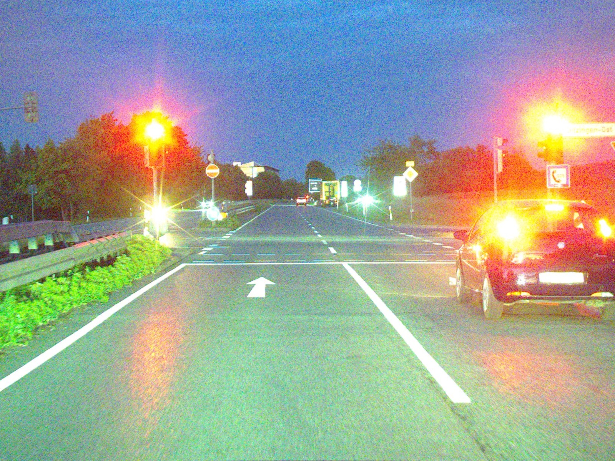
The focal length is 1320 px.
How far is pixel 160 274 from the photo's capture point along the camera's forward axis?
2481 centimetres

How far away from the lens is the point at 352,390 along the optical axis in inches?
410

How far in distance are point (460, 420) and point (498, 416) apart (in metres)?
0.29

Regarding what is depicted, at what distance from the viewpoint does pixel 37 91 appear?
60.6 metres

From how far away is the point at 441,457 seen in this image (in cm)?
768

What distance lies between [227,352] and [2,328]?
2199mm

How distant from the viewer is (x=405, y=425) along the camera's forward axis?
28.7 feet

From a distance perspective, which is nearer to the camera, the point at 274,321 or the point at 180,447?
the point at 180,447

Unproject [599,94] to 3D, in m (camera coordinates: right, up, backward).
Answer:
(7.74, 3.58, -34.95)

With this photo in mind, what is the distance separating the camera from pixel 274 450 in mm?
7923

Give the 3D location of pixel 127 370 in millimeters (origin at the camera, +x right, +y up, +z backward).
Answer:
(-1583, -1218, -11554)

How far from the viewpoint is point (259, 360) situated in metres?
12.3

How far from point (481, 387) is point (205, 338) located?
4.33 metres

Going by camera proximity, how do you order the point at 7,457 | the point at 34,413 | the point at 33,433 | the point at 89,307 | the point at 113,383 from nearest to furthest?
the point at 7,457
the point at 33,433
the point at 34,413
the point at 113,383
the point at 89,307

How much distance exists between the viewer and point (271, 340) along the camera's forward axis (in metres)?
13.8

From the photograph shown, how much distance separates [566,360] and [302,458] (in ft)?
17.0

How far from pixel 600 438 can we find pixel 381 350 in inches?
190

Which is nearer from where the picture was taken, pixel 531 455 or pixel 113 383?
pixel 531 455

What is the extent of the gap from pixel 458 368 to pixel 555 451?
3701 millimetres

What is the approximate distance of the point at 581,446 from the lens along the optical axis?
8.11 meters

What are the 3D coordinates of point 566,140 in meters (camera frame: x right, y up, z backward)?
(8.39, 2.91, -42.71)

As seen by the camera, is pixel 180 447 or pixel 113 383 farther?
pixel 113 383

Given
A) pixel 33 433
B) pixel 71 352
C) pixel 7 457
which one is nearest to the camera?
pixel 7 457
